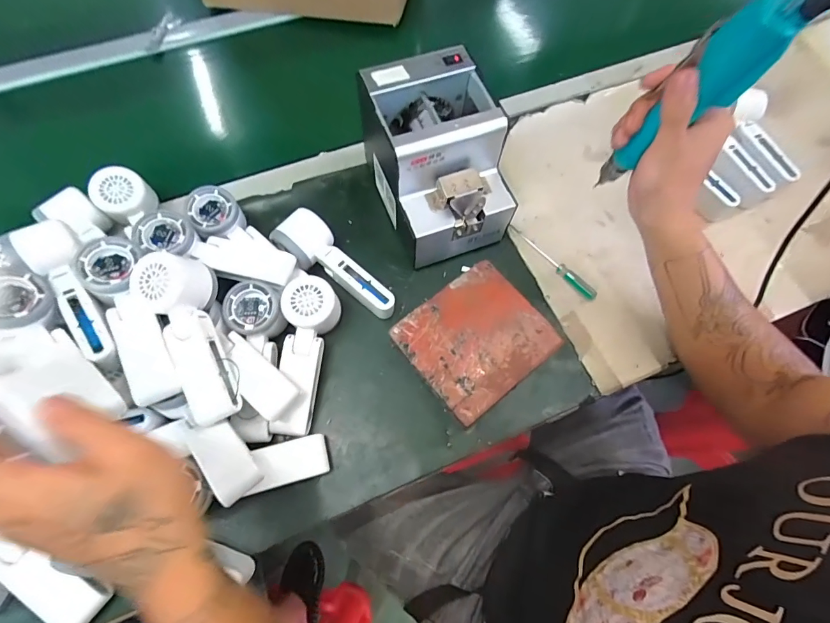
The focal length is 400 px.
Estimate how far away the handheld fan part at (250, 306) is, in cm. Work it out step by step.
Edge pixels: (223, 321), (286, 321)
Physical size parallel to the image plane ~ 6.9 cm
Apparent size = 286 - 223 = 63 px
Distance from the camera = focal length * physical size / apparent size = 400 * 6.9 / 63 = 43.8 cm
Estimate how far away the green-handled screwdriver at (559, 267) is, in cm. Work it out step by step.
Edge pixels: (510, 224), (595, 299)
Physical size parallel to the image plane ~ 14.3 cm
Apparent size = sqrt((595 - 510)**2 + (299 - 224)**2) = 113 px
Distance from the camera = focal length * physical size / apparent size = 400 * 14.3 / 113 = 50.6 cm
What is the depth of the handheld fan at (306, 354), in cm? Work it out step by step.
Edge pixels: (313, 275), (299, 437)
Physical size parallel to the image plane ~ 17.9 cm
Apparent size = sqrt((313 - 299)**2 + (437 - 275)**2) = 163 px
Distance from the camera = focal length * physical size / apparent size = 400 * 17.9 / 163 = 43.9 cm
